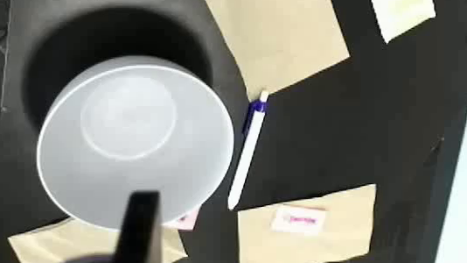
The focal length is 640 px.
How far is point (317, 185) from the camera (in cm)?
72.0
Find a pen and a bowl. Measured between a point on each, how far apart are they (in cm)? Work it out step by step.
Pen: at (259, 104), depth ≈ 62.5 cm
Bowl: at (138, 131), depth ≈ 61.5 cm
Offset in the image plane ≈ 11.9 cm
Depth offset = 62.5 - 61.5 = 1.0 cm
Total distance = √(offset in the image plane² + depth offset²) = √(11.9² + 1.0²) = 11.9 cm
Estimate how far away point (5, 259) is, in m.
0.664
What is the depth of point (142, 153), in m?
0.630
